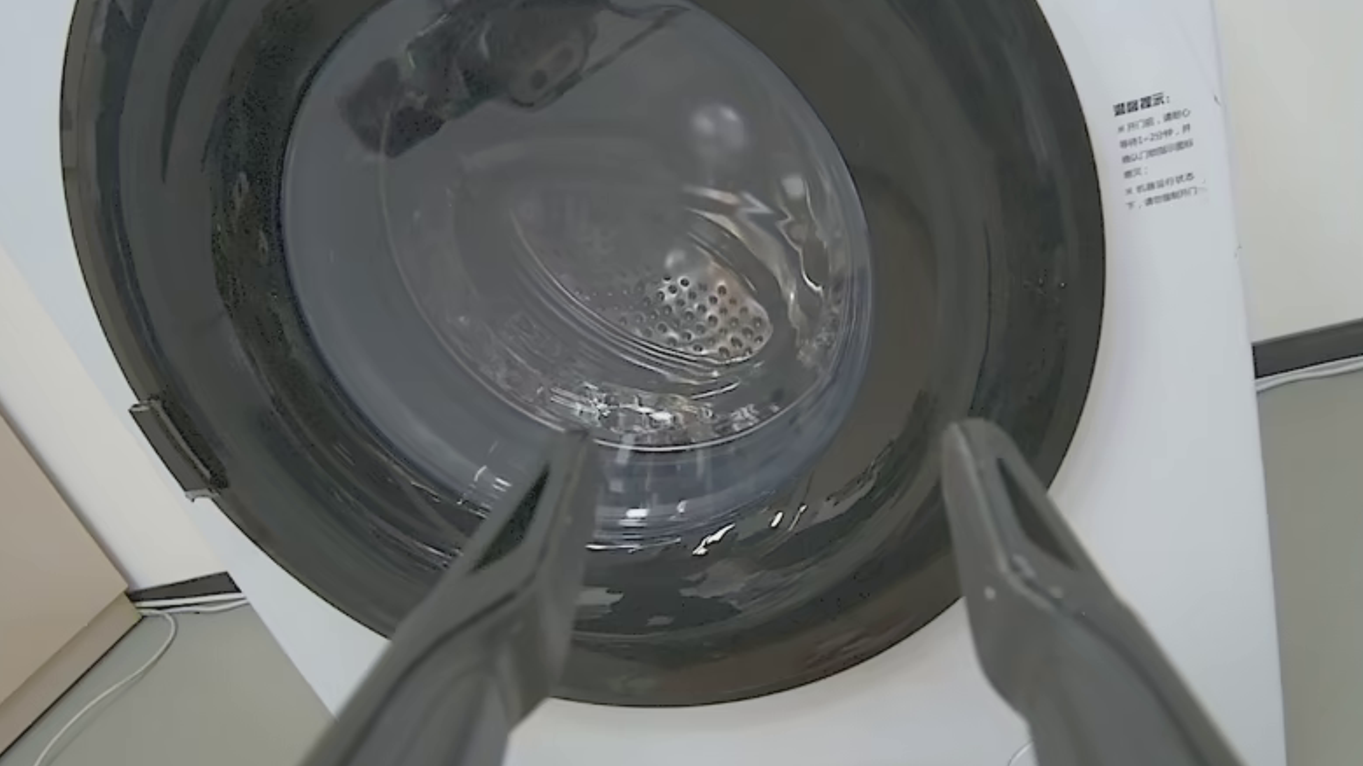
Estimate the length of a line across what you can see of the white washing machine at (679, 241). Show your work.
Actual size ~ 61.8 cm
Edges: (41, 295), (1228, 196)
Size in pixels = sqrt((1228 - 41)**2 + (295 - 196)**2) = 1191 px
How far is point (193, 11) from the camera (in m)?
0.38
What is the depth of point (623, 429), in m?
0.50
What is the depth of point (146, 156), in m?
0.41
